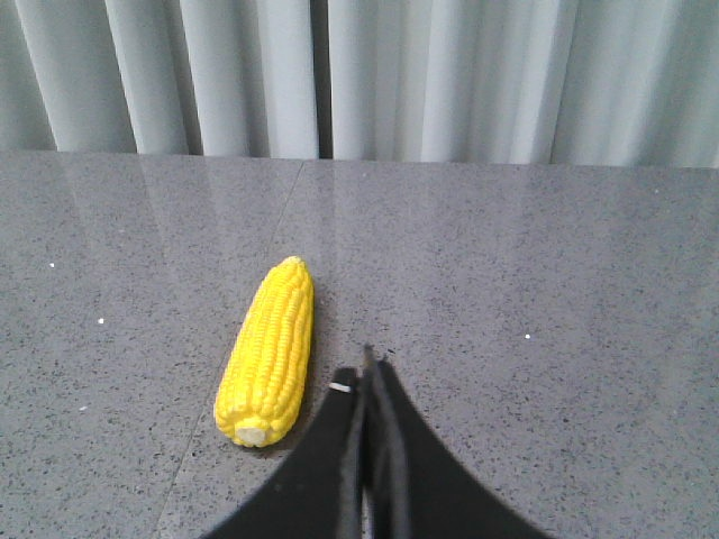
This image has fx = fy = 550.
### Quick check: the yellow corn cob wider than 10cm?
No.

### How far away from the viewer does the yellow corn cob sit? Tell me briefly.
The yellow corn cob sits about 32.1cm away.

